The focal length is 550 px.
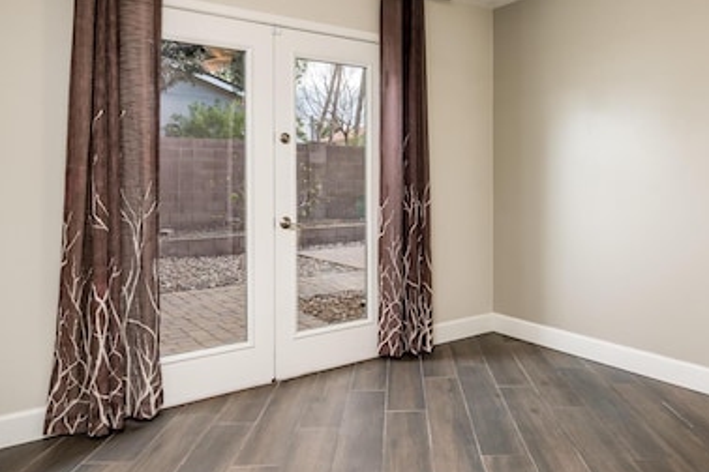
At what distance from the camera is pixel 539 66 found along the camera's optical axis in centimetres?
399

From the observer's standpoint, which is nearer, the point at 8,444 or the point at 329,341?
the point at 8,444

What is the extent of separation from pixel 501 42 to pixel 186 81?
2.44m

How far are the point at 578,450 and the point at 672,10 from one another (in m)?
2.62

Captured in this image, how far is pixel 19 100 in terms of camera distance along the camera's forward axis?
9.52 ft

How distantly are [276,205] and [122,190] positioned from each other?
859 millimetres

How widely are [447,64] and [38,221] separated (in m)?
2.82

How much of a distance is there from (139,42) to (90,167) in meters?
0.68

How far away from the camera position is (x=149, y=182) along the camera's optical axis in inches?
121

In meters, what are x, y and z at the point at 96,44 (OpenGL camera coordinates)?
(-1.22, 0.94, -2.95)

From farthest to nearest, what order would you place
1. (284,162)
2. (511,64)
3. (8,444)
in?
(511,64) > (284,162) > (8,444)

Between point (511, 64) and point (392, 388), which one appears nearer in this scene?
point (392, 388)

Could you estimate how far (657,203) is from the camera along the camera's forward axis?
3.20 m

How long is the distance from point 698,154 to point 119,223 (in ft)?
10.5

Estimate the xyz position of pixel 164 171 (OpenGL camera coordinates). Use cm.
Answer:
(-101, 35, -325)

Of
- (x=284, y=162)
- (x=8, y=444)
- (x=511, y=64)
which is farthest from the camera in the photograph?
(x=511, y=64)

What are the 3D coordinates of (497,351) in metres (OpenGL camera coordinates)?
(1.08, -0.86, -3.97)

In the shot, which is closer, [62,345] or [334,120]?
[62,345]

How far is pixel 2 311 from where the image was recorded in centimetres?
290

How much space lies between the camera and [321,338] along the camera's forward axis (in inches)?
149

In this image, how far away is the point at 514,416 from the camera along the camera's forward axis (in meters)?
2.83

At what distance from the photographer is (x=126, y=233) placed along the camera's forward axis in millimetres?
3041

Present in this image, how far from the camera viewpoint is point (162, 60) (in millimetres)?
3233
